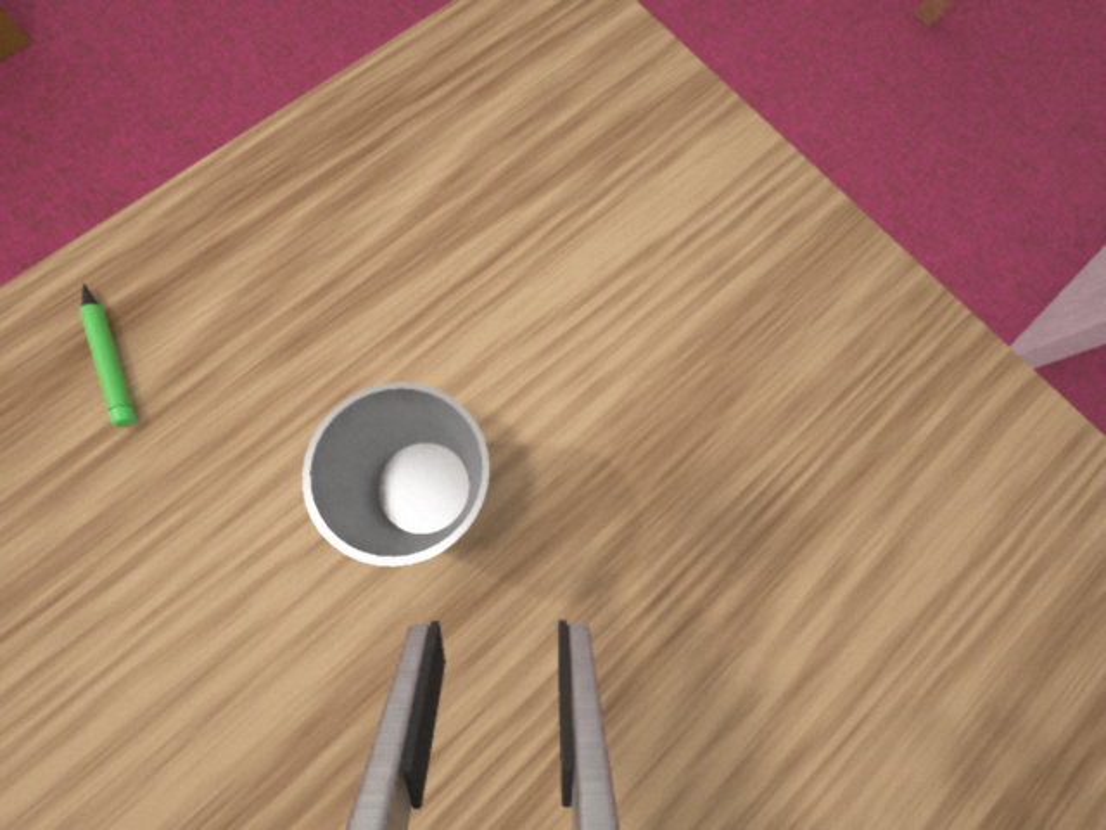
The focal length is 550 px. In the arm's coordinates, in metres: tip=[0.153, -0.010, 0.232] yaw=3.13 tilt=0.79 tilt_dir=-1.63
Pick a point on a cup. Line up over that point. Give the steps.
Cup: pixel (396, 472)
Where the gripper would land if lowered straight down: (510, 583)
Error right in the picture ≈ -0.067 m
Error up in the picture ≈ 0.063 m
Picture right, in the arm's axes = (cos(yaw), sin(yaw)) = (cos(3.13), sin(3.13)) = (-1.000, 0.012)
Picture up, in the arm's axes = (-sin(yaw), cos(yaw)) = (-0.012, -1.000)
Move = error right × picture right + error up × picture up = -0.067 × (-1.000, 0.012) + 0.063 × (-0.012, -1.000) = (0.066, -0.064) m
Goal = tip + move = (0.153, -0.010) + (0.066, -0.064) = (0.219, -0.074) m
Distance to move = √(0.066² + (-0.064)²) = 0.092 m
Already lined up (within 0.02 m)? 0.092 ≥ 0.02, so no
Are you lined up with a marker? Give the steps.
Marker: pixel (106, 362)
Where the gripper would land if lowered straight down: (510, 583)
Error right in the picture ≈ -0.235 m
Error up in the picture ≈ 0.126 m
Picture right, in the arm's axes = (cos(yaw), sin(yaw)) = (cos(3.13), sin(3.13)) = (-1.000, 0.012)
Picture up, in the arm's axes = (-sin(yaw), cos(yaw)) = (-0.012, -1.000)
Move = error right × picture right + error up × picture up = -0.235 × (-1.000, 0.012) + 0.126 × (-0.012, -1.000) = (0.233, -0.129) m
Goal = tip + move = (0.153, -0.010) + (0.233, -0.129) = (0.386, -0.139) m
Distance to move = √(0.233² + (-0.129)²) = 0.266 m
Lined up (within 0.02 m)? 0.266 ≥ 0.02, so no
